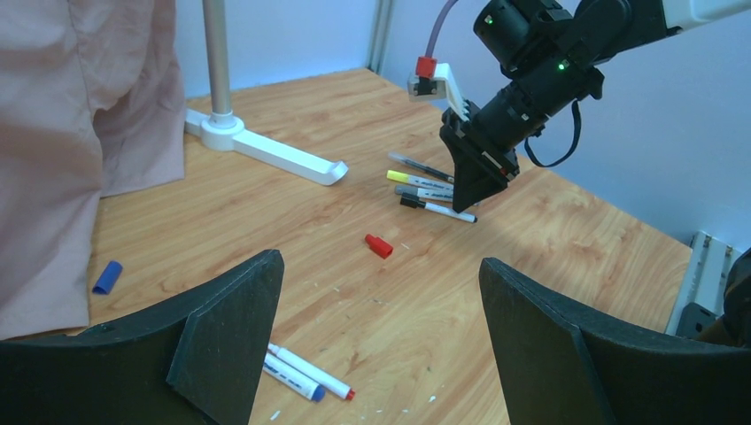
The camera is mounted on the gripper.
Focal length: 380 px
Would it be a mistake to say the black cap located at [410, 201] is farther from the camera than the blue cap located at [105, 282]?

No.

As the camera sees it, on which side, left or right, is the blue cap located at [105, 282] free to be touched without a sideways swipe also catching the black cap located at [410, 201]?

Left.

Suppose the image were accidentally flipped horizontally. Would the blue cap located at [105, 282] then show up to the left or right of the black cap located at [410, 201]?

Right.

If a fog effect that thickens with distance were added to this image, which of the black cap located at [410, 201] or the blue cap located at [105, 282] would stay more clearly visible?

The blue cap.

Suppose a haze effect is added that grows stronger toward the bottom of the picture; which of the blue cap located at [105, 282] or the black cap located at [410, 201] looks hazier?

The blue cap.

